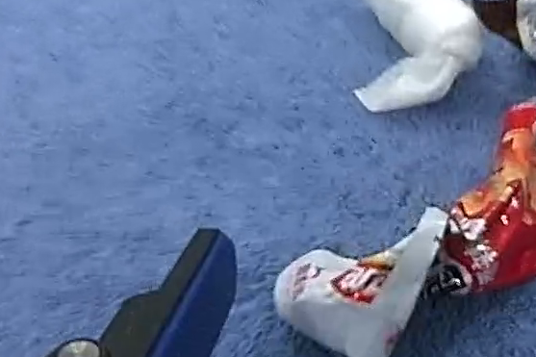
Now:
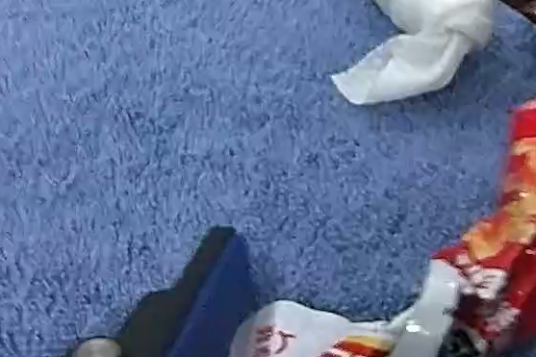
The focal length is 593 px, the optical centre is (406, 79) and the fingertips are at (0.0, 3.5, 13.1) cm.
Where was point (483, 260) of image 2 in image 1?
[471, 214]
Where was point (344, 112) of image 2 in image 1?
[363, 116]
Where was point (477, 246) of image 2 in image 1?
[468, 205]
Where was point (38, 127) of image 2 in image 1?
[121, 129]
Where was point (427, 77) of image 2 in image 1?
[428, 89]
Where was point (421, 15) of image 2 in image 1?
[423, 41]
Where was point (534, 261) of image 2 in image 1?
[511, 216]
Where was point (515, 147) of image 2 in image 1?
[502, 139]
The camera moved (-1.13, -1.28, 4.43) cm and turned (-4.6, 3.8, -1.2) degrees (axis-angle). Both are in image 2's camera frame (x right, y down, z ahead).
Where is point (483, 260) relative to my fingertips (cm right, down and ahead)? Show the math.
Same point in image 1: (471, 214)
Lens distortion: small
Corrected for the turn = (471, 214) rotated by (4.6, -3.8, 1.2) degrees = (428, 165)
Shift in y = 165 - 260 = -95 px
Pixels from centre = 165 - 79 = 86 px
Depth = (focal length · move down - pixels from centre · move ahead) / shift = (593 · (-1.28) - 86 · 4.43) / (-95) = (-759.04 - 380.98) / (-95) = -1140.02 / (-95) = 12.0 cm
Right of the camera = (x - centre x) · depth / focal length = (483 - 406) · 12.0 / 593 = 1.6 cm
Down from the camera = (y - centre y) · depth / focal length = (260 - 79) · 12.0 / 593 = 3.7 cm
From the fingertips = (right, down, depth) - fingertips = (1.6, 3.7, 12.0) - (0.0, 3.5, 13.1) = (1.6, 0.2, -1.1) cm
If I closed now, would that point be between the fingertips? yes
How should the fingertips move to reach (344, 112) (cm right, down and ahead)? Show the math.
Same point in image 1: (363, 116)
Lens distortion: small
Corrected for the turn = (363, 116) rotated by (4.6, -3.8, 1.2) degrees = (323, 67)
Shift in y = 67 - 112 = -45 px
Pixels from centre = 67 - 79 = -12 px
Depth = (focal length · move down - pixels from centre · move ahead) / shift = (593 · (-1.28) - (-12) · 4.43) / (-45) = (-759.04 - (-53.16)) / (-45) = -705.88 / (-45) = 15.7 cm
Right of the camera = (x - centre x) · depth / focal length = (344 - 406) · 15.7 / 593 = -1.6 cm
Down from the camera = (y - centre y) · depth / focal length = (112 - 79) · 15.7 / 593 = 0.9 cm
From the fingertips = (right, down, depth) - fingertips = (-1.6, 0.9, 15.7) - (0.0, 3.5, 13.1) = (-1.6, -2.6, 2.6) cm
If I closed now, would that point be between the fingertips? no
